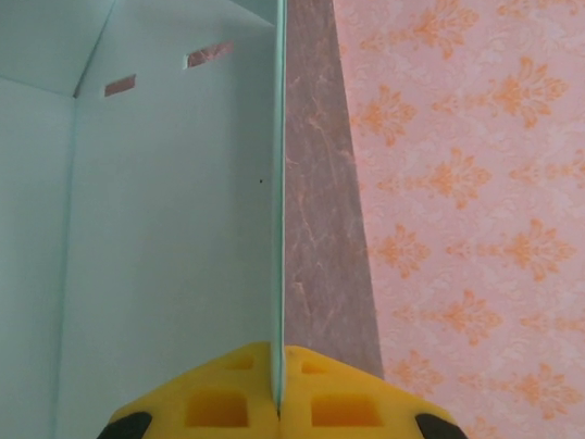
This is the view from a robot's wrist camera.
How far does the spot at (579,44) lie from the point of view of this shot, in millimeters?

Close to 341 millimeters.

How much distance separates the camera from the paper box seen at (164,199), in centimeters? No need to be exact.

Around 14 centimeters.

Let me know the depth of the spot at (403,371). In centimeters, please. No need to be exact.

Close to 49 centimeters.

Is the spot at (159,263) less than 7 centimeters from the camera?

no

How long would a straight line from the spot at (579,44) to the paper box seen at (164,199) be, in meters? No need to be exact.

Roughly 0.37 meters in a straight line.

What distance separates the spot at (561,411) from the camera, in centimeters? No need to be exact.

The camera is 42 centimeters from the spot at (561,411).

